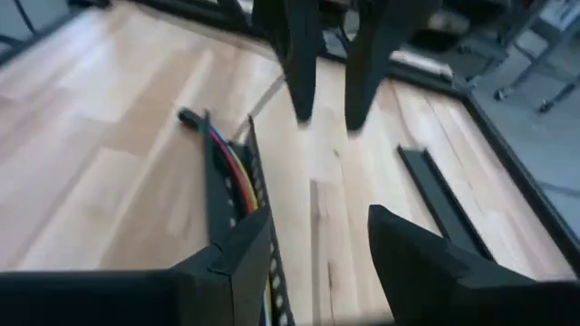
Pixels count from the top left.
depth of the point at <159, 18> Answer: 0.499 m
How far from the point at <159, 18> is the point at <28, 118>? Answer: 0.297 m
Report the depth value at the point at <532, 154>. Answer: 2.160 m
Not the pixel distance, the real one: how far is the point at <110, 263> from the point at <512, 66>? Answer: 4.388 m
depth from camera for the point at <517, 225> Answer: 0.400 m
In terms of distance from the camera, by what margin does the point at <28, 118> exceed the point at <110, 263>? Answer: 0.067 m
